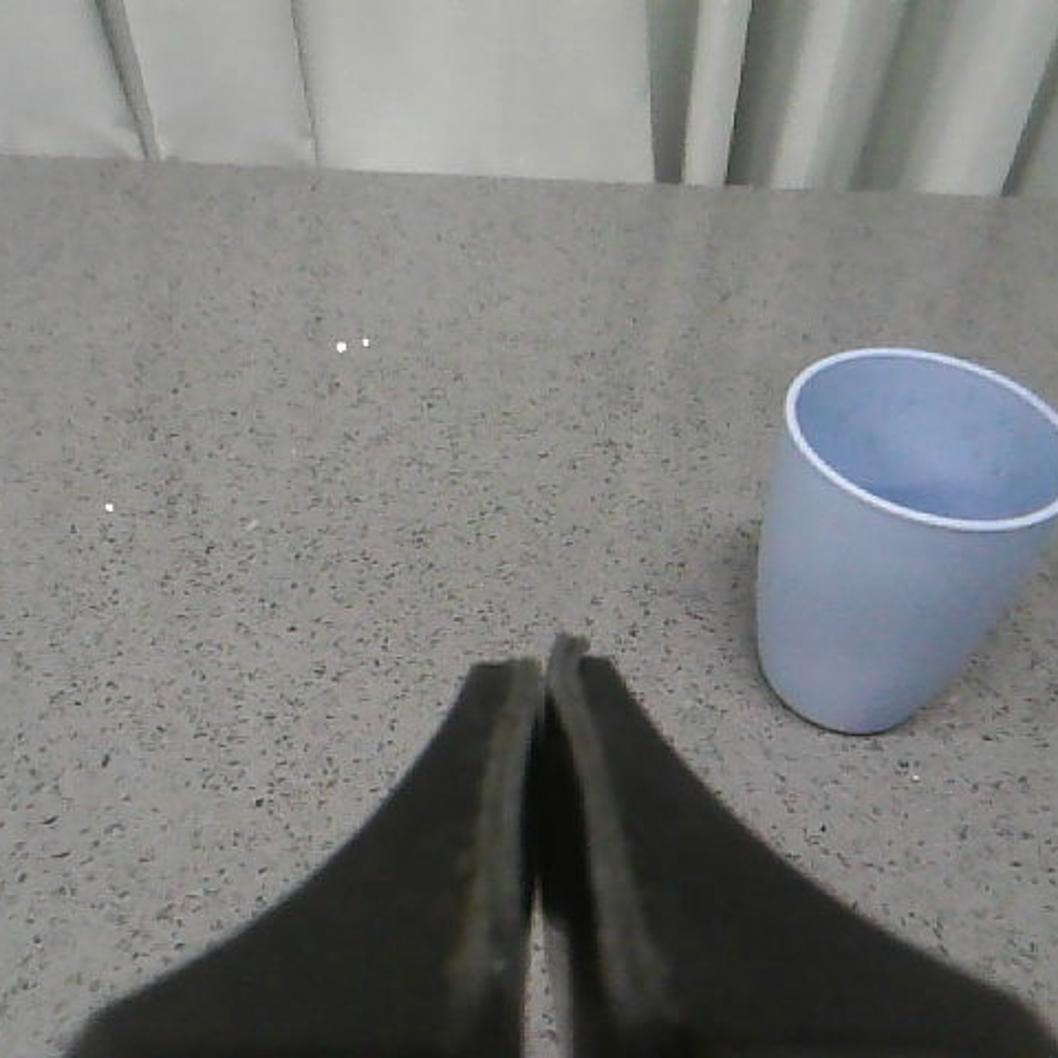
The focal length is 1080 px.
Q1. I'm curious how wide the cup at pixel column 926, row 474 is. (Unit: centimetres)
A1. Approx. 7.2 centimetres

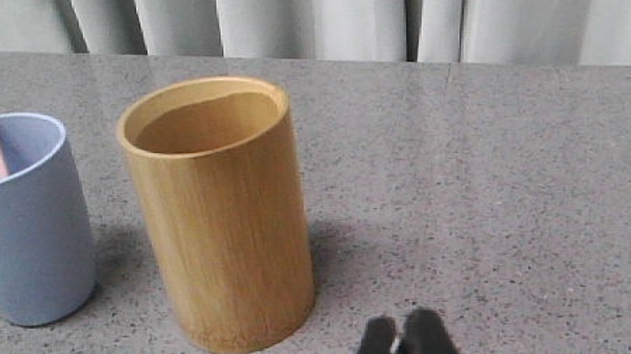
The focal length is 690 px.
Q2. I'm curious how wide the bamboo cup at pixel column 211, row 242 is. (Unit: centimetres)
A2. Approx. 7.6 centimetres

